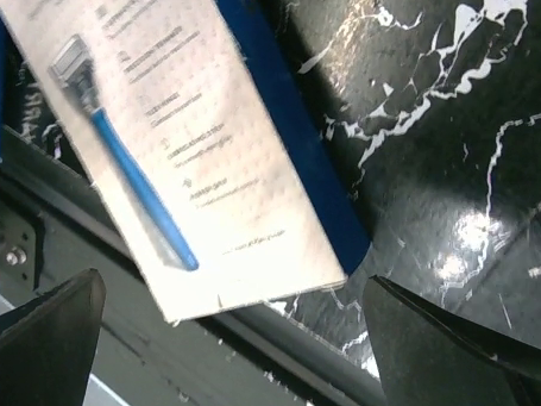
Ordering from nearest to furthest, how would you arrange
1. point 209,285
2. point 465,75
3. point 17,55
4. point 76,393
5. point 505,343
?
1. point 505,343
2. point 76,393
3. point 465,75
4. point 209,285
5. point 17,55

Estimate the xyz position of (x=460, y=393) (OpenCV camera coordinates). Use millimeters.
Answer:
(35, 35, 86)

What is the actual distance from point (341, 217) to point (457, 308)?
0.063m

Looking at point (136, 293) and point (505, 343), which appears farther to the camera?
point (136, 293)

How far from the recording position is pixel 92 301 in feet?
0.439

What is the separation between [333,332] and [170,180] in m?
0.111

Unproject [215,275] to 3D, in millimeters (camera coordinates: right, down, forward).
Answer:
(-25, 33, 211)

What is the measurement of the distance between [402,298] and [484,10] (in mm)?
104

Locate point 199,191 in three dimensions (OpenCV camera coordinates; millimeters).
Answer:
(-31, -5, 198)

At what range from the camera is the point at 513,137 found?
16.9 cm

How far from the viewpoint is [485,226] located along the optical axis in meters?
0.183

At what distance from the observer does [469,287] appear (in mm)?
194

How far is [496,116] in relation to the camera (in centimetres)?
16.9

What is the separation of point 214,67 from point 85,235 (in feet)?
0.608

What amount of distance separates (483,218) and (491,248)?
0.041 feet

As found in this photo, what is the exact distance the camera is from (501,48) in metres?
0.163

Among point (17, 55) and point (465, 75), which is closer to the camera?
point (465, 75)

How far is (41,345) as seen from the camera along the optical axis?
99 millimetres

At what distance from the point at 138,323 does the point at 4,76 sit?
181 millimetres

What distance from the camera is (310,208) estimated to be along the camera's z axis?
0.580 ft

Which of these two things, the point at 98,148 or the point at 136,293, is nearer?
the point at 98,148

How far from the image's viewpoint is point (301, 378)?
0.852 feet

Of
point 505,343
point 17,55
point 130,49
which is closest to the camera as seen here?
point 505,343
